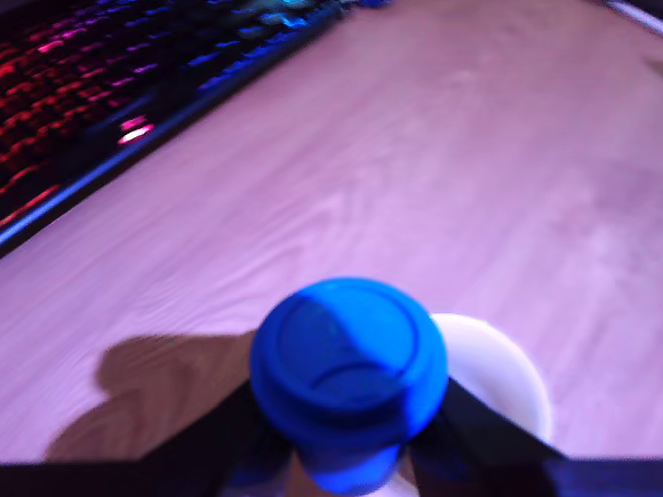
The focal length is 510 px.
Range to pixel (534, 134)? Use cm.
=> Approximately 41.7 centimeters.
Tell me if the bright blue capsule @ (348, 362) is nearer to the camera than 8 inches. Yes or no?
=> Yes.
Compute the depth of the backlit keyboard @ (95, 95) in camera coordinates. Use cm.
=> Approximately 33.8 centimeters.
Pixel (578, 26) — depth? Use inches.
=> Approximately 19.3 inches.
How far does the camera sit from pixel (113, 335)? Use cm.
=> Approximately 30.2 centimeters.
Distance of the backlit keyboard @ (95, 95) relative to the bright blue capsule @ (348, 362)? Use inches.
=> Approximately 12.6 inches.
